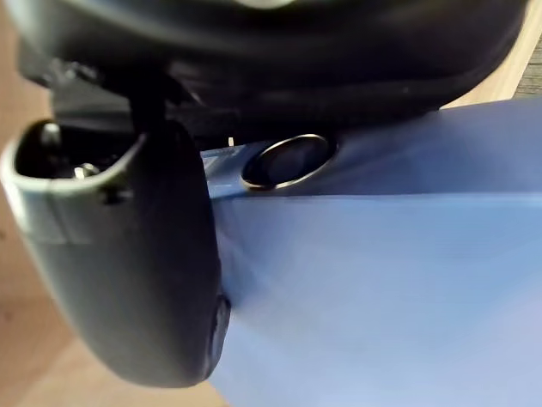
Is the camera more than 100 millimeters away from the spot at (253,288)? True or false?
false
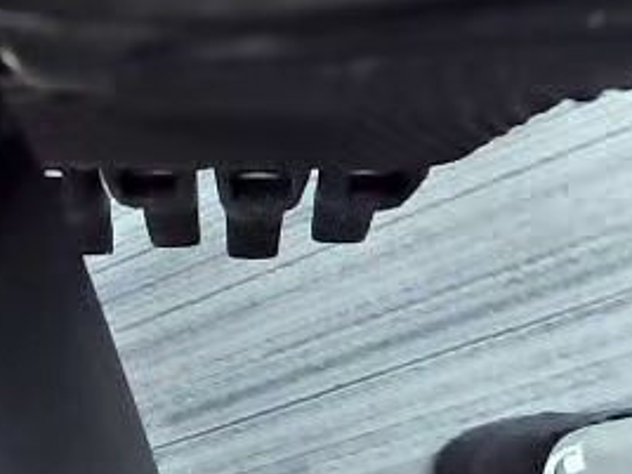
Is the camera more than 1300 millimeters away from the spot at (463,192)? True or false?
false
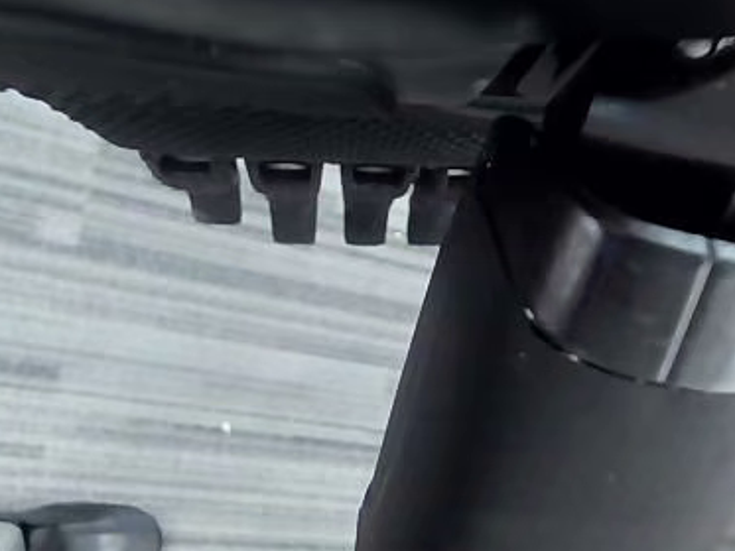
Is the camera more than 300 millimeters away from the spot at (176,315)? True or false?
true
